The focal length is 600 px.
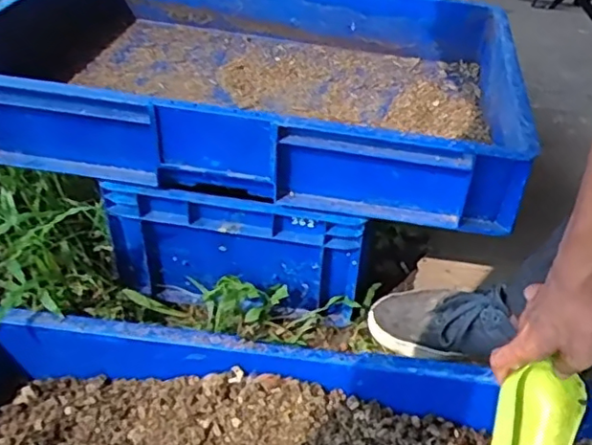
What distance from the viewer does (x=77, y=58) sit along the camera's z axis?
911 mm

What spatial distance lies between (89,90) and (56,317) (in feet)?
0.781

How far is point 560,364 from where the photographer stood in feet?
1.754

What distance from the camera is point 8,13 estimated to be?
811 mm

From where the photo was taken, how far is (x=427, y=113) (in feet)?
2.830

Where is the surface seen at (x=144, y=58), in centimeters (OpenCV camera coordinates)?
(-23.4, -25.8, 95.9)

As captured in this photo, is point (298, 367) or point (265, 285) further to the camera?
point (265, 285)

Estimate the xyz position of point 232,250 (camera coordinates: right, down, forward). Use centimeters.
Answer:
(-7.7, 3.3, 78.0)

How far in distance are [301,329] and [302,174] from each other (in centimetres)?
22.8

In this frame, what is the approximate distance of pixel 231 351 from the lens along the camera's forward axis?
645mm

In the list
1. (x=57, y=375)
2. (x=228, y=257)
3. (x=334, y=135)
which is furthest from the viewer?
(x=228, y=257)

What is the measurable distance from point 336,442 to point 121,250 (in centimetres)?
40.0

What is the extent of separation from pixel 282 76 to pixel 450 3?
0.302m

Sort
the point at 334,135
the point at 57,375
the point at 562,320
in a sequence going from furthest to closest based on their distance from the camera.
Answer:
1. the point at 57,375
2. the point at 334,135
3. the point at 562,320

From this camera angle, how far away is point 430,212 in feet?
2.264

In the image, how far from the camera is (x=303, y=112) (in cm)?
86.8

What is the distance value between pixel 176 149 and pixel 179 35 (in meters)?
0.419

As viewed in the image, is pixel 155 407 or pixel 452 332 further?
pixel 452 332

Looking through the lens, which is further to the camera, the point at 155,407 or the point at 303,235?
the point at 303,235

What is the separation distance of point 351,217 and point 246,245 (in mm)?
144

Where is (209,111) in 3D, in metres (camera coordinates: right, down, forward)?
(-0.090, -0.118, 0.645)

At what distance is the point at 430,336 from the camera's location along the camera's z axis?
754 millimetres

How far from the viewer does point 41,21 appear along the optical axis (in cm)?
86.7
